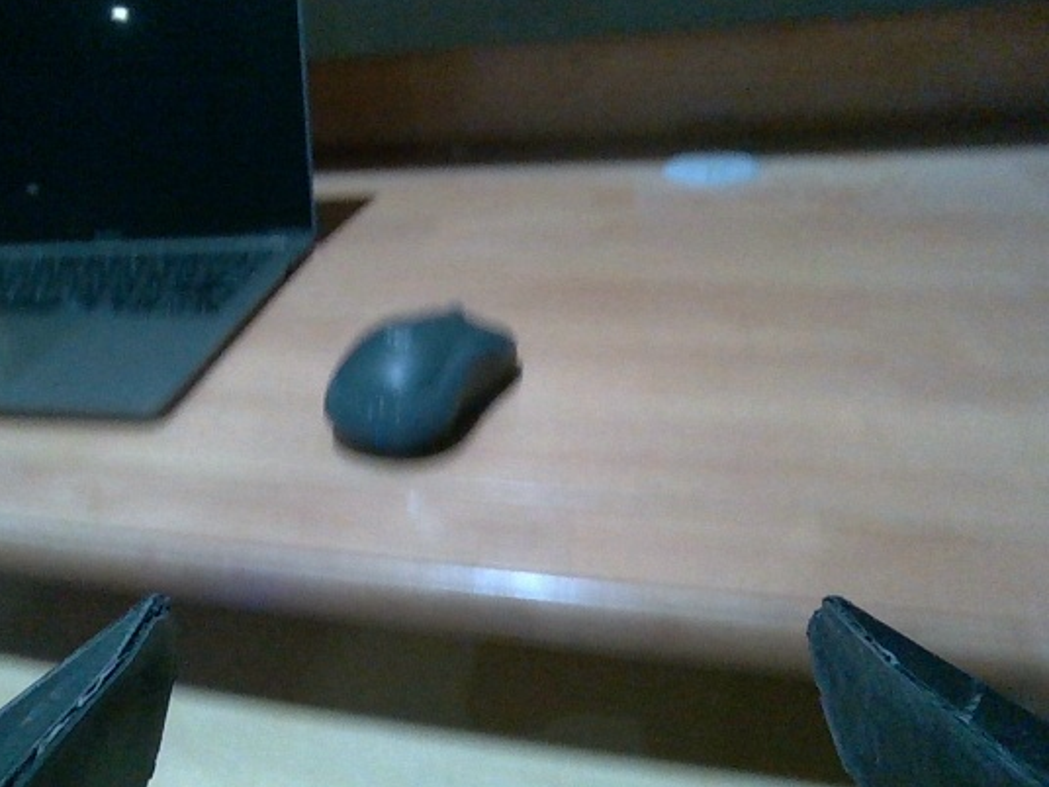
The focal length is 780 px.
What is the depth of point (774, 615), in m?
0.229
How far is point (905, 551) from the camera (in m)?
0.243
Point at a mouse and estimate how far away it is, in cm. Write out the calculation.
Position in the image: (417, 382)
Edges: (352, 450), (477, 317)
Span in pixels = sqrt((477 - 352)^2 + (450 - 317)^2) = 183 px
True span: about 7.5 cm
Distance from the camera = focal length * true span / span in pixels = 780 * 7.5 / 183 = 32.0 cm
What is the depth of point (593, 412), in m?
0.323
